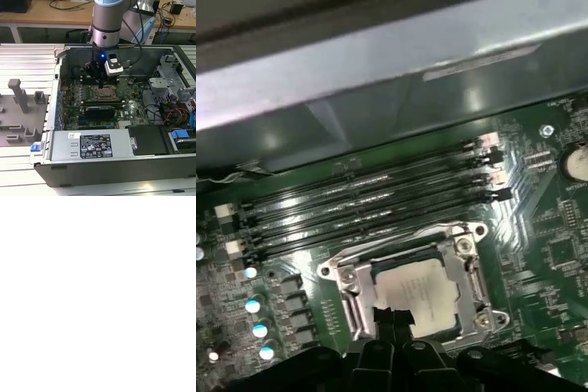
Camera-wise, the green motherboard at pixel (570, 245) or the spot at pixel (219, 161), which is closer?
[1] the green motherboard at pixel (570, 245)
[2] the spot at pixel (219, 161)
2
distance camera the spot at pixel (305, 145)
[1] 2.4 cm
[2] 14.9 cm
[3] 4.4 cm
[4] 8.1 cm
2
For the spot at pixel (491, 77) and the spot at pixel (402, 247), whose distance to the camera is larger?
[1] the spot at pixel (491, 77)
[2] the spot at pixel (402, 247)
2
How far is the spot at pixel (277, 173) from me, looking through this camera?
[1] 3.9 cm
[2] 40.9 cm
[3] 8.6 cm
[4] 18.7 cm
4
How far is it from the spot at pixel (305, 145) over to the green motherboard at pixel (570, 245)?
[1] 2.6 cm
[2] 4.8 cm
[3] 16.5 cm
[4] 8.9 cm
3
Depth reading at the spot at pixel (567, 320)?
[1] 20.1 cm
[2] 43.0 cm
1
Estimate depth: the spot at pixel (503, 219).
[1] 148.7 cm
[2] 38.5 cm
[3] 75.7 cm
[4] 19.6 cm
4
